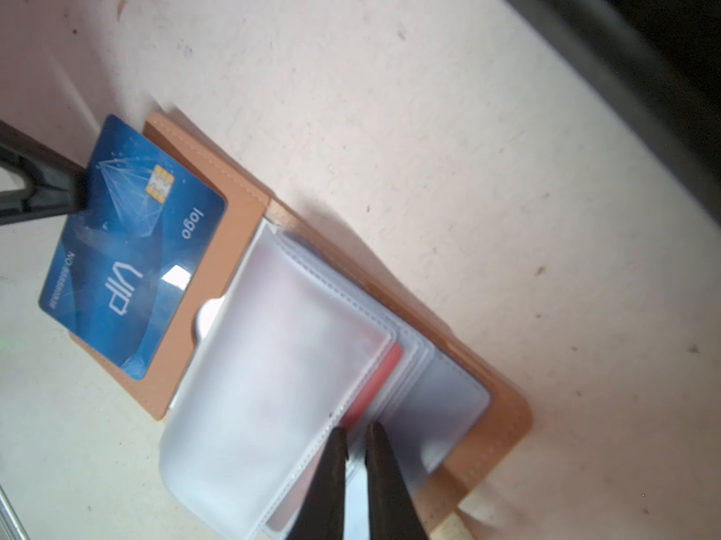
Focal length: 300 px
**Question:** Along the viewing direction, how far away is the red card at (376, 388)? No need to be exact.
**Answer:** Roughly 9 cm.

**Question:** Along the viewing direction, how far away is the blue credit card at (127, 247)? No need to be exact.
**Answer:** Roughly 12 cm.

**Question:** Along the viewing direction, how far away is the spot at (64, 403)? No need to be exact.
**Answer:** Roughly 17 cm.

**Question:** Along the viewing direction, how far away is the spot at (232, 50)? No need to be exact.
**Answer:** Roughly 10 cm.

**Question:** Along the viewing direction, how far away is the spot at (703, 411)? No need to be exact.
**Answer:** Roughly 7 cm.

